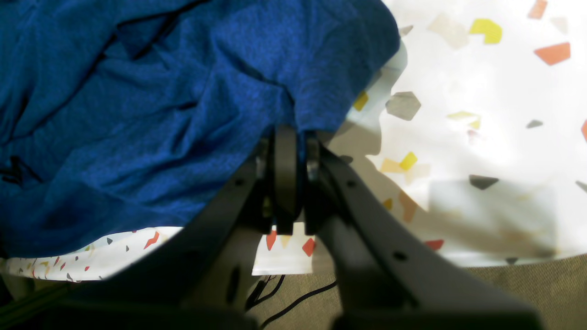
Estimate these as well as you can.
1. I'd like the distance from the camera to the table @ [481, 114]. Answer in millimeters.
109 mm
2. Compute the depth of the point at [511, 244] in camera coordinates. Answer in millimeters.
108 mm
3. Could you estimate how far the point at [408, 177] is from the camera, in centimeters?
12.5 cm
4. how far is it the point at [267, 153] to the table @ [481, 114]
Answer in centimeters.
9.4 cm
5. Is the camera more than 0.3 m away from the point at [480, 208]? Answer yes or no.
no
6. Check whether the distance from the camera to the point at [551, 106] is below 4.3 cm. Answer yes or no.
no
